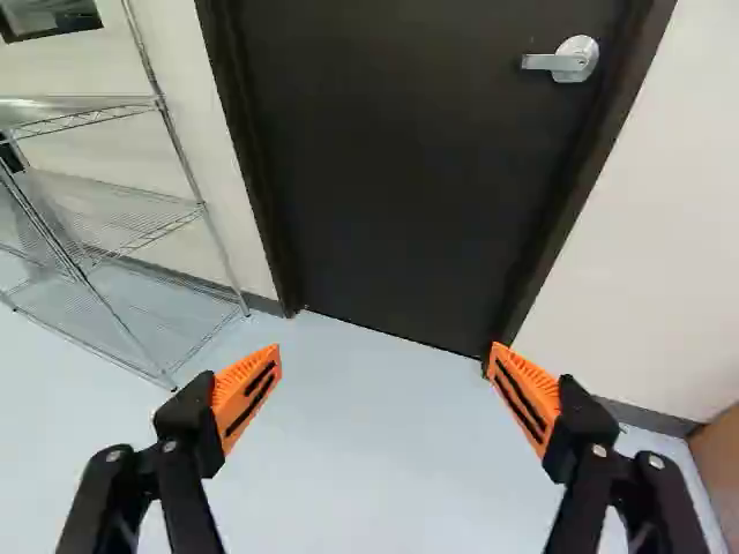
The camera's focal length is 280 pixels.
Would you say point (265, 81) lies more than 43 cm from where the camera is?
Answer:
Yes.
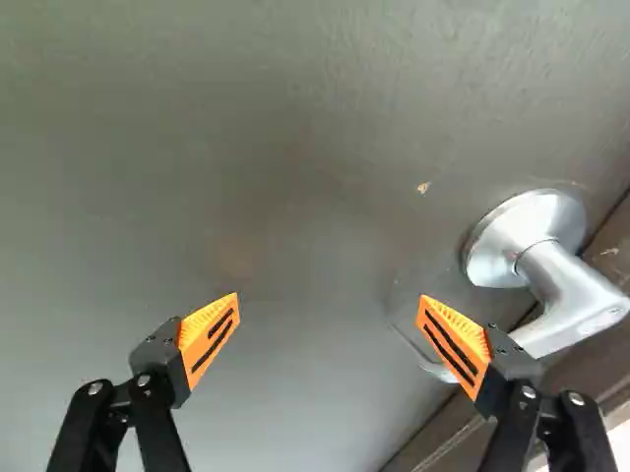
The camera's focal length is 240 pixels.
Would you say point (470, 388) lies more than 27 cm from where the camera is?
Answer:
No.
